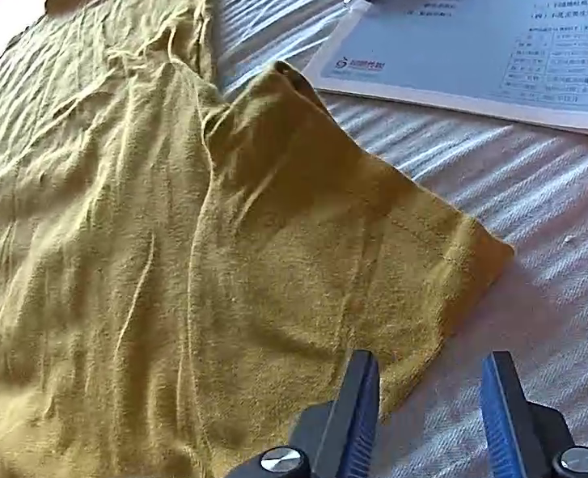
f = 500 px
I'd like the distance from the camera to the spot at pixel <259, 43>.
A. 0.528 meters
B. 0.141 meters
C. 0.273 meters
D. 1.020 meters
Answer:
C
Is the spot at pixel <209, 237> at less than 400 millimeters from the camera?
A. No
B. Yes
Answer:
B
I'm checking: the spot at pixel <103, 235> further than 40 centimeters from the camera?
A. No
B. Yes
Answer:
A
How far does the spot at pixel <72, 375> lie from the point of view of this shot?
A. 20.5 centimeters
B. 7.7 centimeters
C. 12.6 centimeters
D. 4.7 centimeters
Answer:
A
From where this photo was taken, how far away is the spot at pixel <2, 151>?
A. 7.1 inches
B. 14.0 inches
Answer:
B
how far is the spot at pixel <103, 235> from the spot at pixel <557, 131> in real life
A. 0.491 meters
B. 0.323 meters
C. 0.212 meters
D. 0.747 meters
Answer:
C
